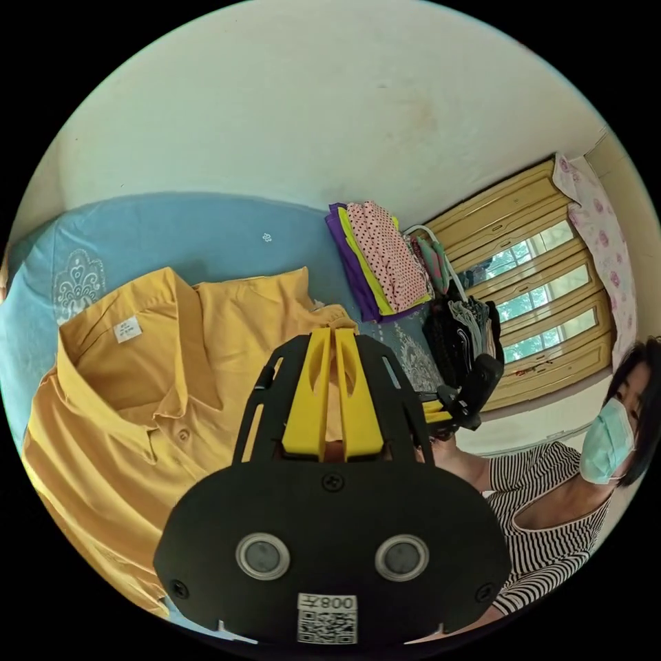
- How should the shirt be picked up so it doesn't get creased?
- Gently, by both shoulders.
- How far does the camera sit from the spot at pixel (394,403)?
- roughly 7.5 centimeters
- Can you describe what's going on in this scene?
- A black and yellow gripper is held over a bed, where a collared shirt is laid out near a stack of folded fabrics and a pile of other clothes. A person in a striped top and a face mask is at the right, with a wooden-framed window and a floral curtain behind. The wall is pale and plain.
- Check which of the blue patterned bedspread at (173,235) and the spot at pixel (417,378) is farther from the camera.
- the spot at pixel (417,378)
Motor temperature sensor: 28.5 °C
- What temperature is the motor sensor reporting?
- The motor sensor is reporting 28.5 °C.
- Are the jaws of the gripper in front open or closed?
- The gripper's jaws look closed.
